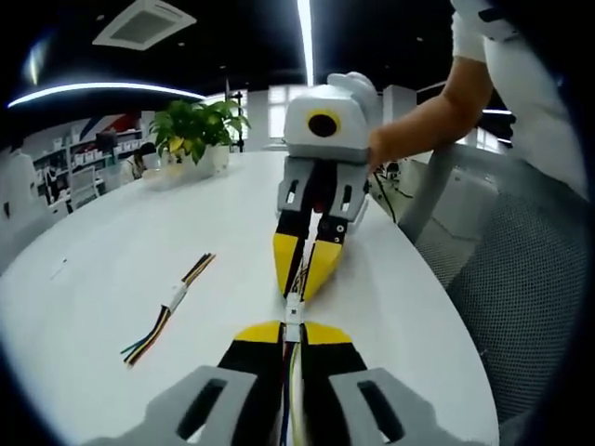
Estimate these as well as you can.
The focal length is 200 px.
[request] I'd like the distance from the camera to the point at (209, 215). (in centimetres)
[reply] 33.4 cm
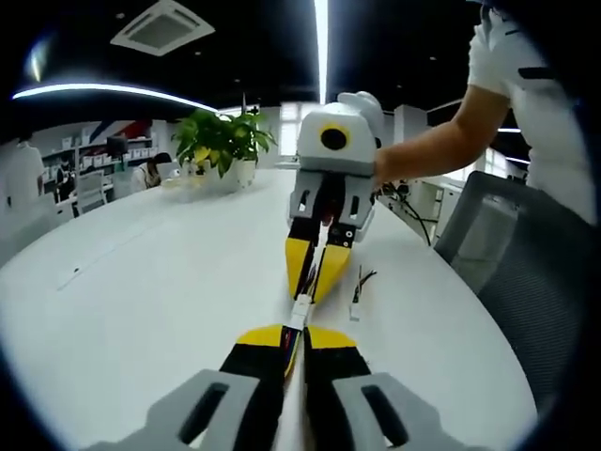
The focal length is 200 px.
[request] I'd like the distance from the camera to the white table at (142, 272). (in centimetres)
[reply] 19.6 cm
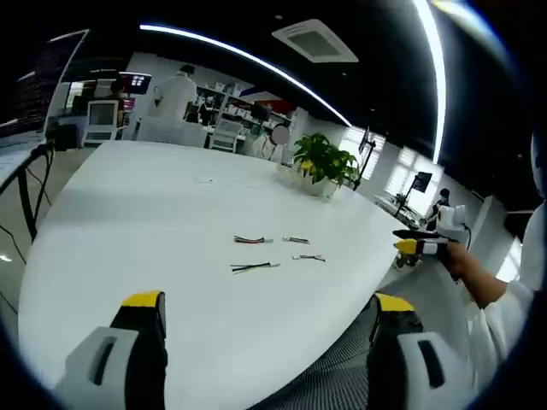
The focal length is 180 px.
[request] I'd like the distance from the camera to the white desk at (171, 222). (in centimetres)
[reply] 32.6 cm
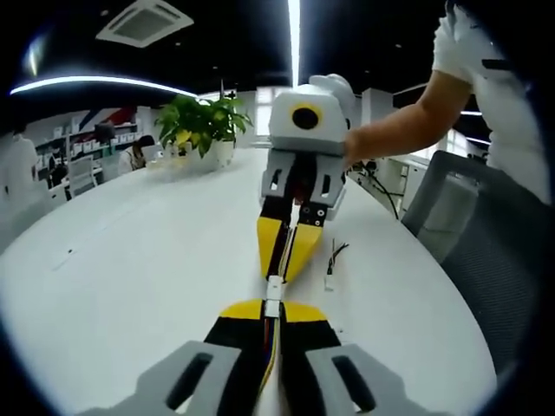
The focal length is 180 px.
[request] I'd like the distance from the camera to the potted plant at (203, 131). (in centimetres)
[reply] 54.5 cm
